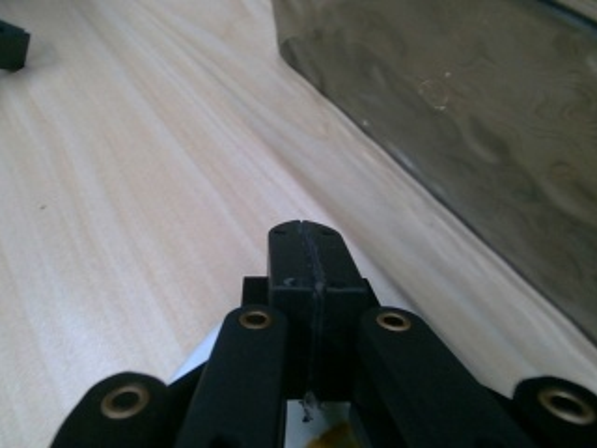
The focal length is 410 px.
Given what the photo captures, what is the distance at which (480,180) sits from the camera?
12.3 centimetres

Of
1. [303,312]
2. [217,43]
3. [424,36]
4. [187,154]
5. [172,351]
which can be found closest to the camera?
[303,312]

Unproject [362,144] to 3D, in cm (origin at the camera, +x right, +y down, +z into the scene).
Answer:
(2.5, -3.1, 16.2)

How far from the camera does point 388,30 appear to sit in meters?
0.115

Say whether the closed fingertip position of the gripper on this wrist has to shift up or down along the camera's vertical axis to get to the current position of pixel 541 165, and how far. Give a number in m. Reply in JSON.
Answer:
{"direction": "up", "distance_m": 0.020}

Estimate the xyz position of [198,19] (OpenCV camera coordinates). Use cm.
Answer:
(-5.2, -10.5, 20.4)

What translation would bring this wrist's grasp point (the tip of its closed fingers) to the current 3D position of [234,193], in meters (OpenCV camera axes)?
(-0.023, -0.018, 0.043)

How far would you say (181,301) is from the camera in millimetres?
137

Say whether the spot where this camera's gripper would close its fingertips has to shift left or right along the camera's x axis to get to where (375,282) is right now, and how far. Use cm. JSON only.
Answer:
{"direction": "right", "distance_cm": 2.7}

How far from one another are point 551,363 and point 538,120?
0.072 m

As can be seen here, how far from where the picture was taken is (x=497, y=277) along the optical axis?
5.33 inches

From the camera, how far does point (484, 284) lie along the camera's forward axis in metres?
0.134

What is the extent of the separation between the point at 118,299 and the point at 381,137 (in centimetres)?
11.2

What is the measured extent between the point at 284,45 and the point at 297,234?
11.0 cm

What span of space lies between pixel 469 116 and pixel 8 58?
20.8cm

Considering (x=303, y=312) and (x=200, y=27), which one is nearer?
(x=303, y=312)

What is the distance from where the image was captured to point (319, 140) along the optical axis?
16.4 cm

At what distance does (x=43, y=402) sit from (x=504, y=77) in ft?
0.520

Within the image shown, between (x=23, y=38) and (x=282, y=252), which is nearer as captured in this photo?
(x=282, y=252)

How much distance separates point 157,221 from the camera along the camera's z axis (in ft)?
0.497

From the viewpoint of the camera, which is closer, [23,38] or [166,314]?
[166,314]

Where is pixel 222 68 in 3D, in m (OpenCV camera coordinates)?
(-0.035, -0.073, 0.187)

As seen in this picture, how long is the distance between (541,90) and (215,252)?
10.5cm

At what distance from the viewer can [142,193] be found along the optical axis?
158mm

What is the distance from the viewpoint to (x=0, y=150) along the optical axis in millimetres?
173

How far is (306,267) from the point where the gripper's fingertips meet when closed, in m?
0.030

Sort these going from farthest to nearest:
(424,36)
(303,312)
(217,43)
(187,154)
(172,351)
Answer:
(217,43)
(187,154)
(172,351)
(424,36)
(303,312)
